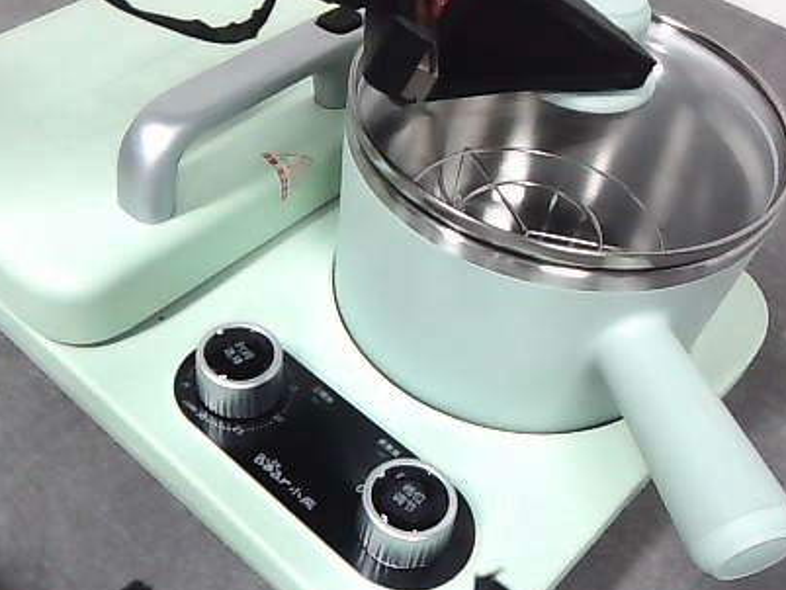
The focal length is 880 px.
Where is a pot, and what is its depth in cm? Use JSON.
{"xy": [540, 249], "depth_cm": 26.9}
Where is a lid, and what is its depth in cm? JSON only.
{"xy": [675, 180], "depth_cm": 34.7}
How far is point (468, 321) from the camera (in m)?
0.30
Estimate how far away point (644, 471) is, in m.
0.33
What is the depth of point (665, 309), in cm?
28.7
